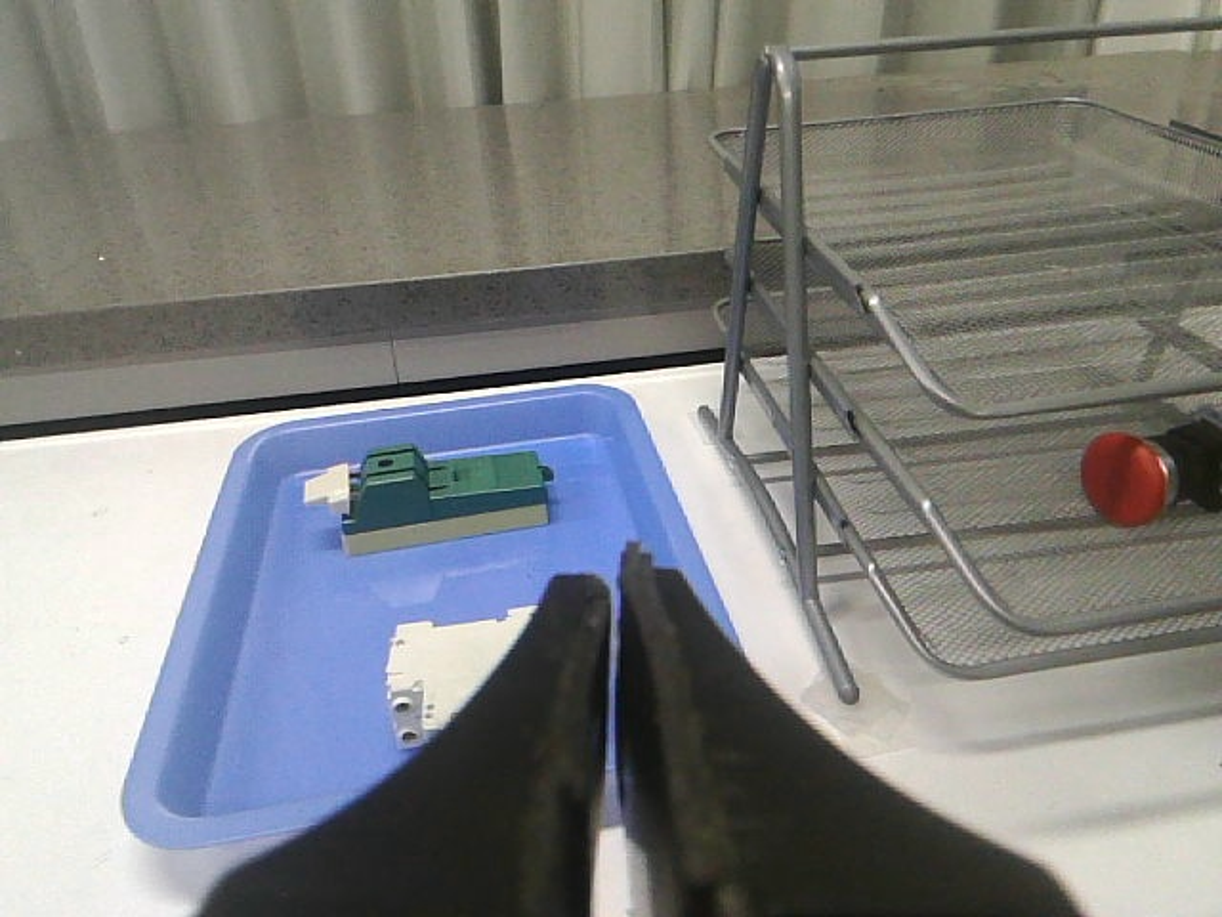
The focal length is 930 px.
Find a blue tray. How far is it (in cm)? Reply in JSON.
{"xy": [264, 734], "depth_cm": 43.2}
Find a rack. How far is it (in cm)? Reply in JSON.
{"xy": [986, 291], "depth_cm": 47.8}
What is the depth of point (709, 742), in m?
0.076
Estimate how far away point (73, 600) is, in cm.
52.8
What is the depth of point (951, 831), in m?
0.066
